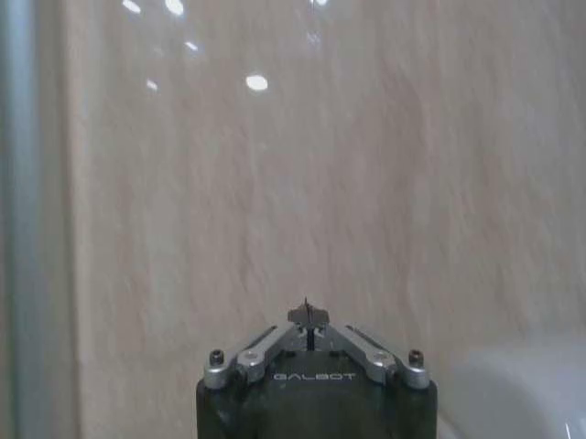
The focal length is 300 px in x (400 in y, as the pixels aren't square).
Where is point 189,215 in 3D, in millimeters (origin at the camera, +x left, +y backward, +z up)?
(109, -313, 8)

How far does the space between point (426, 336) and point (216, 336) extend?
0.728ft

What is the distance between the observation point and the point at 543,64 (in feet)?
1.114

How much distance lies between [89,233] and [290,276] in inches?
8.36

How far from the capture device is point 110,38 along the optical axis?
311 mm

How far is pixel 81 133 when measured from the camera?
1.025ft

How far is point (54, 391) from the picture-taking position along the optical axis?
288mm

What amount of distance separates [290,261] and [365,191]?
9.9 cm

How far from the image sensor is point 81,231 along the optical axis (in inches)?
12.22

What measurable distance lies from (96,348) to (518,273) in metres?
0.454

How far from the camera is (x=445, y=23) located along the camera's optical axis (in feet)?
1.098

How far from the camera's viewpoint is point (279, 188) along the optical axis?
1.043 feet

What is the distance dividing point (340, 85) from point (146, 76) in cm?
20.5

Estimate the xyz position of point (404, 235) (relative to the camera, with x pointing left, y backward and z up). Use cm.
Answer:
(-11.9, -32.1, -0.9)

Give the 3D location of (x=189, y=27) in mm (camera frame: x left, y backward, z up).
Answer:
(110, -315, 157)

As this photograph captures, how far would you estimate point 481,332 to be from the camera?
31.9 cm

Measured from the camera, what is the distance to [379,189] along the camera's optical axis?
322 mm

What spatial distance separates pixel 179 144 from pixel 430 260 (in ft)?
0.936
